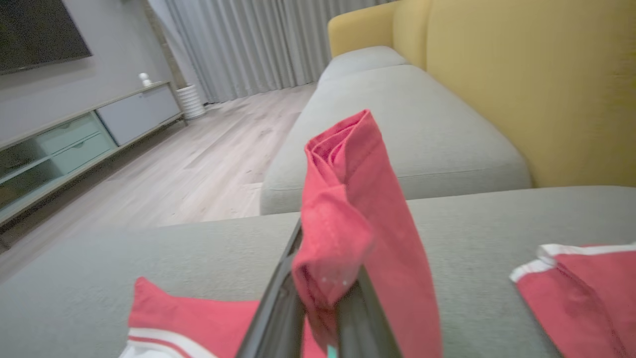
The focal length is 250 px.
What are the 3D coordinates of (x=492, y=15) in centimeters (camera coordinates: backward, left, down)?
(-56.9, -42.2, -44.5)

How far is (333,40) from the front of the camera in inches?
92.29

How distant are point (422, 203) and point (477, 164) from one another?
0.179 m

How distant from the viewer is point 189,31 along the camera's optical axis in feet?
10.443

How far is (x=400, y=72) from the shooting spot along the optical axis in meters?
1.078

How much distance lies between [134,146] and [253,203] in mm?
2245

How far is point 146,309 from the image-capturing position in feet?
0.729

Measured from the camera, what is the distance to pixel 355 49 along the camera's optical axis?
2302 millimetres

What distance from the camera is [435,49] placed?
106.3 cm

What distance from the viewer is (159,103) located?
2419 millimetres

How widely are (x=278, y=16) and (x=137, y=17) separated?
5.186ft

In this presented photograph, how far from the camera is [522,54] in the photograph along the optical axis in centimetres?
46.6

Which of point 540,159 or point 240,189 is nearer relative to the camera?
point 540,159

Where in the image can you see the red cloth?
[348,198]

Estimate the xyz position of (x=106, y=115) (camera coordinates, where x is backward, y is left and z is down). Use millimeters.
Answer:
(-1873, 1674, -655)

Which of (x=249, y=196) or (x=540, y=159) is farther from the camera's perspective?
(x=249, y=196)

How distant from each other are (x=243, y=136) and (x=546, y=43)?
1911 millimetres

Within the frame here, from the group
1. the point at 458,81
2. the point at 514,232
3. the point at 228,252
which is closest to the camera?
the point at 514,232
